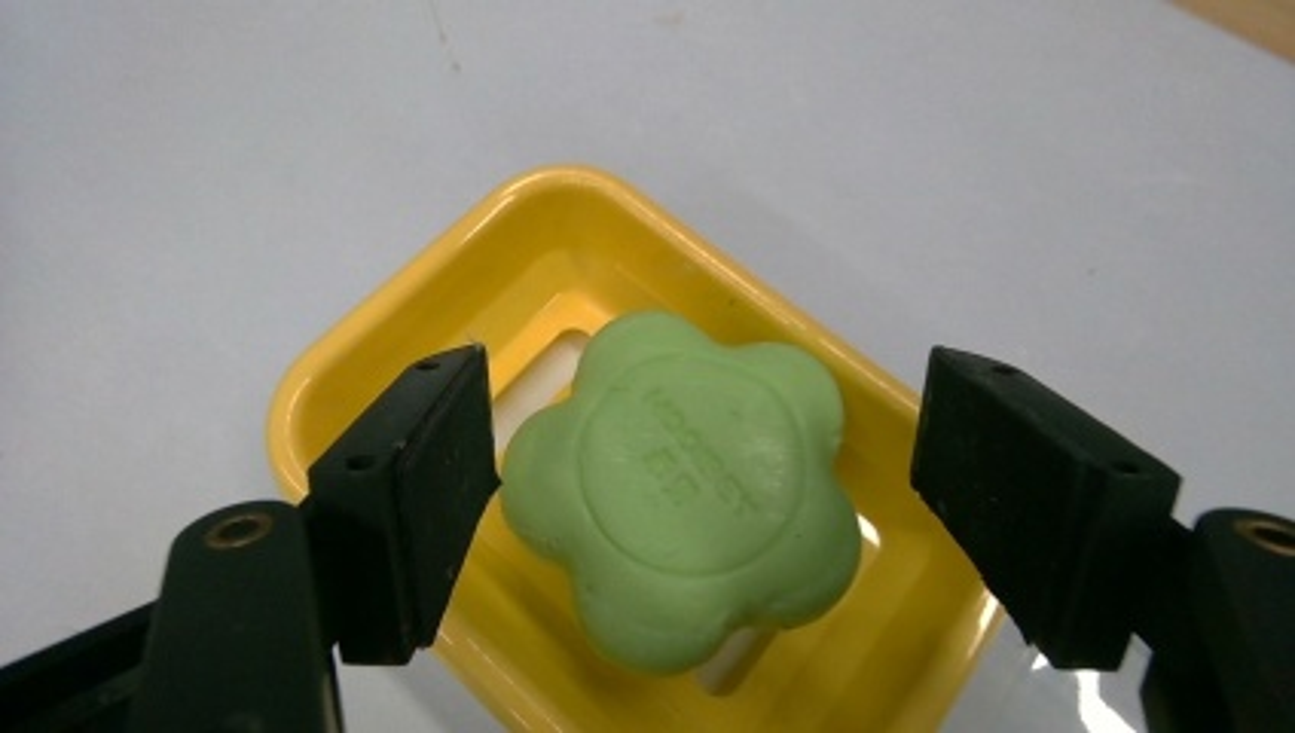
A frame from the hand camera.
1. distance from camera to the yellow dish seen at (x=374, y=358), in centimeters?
13.5 cm
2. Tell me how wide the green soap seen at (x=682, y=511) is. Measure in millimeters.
59 mm
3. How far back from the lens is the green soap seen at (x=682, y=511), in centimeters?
10.8 cm
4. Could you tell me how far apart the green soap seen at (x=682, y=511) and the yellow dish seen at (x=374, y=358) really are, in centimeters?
7.2 cm
